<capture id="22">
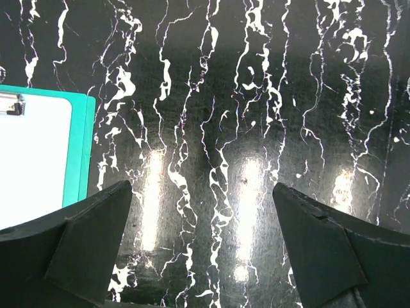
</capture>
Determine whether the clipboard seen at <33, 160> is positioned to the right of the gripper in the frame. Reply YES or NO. NO
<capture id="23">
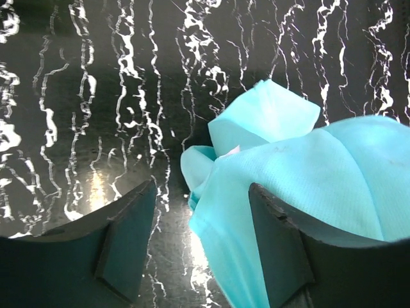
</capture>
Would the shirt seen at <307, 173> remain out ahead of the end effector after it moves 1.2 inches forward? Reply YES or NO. NO
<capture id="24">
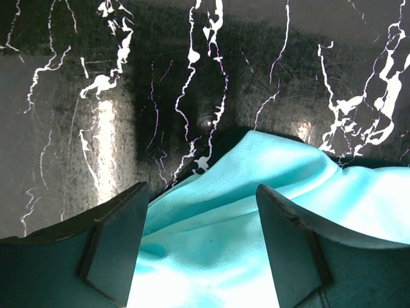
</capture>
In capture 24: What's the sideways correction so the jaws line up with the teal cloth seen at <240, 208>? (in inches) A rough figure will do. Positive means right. 1
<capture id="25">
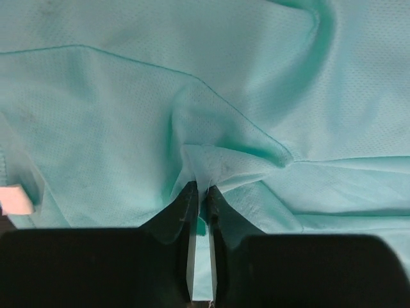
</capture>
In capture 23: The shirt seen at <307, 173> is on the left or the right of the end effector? right
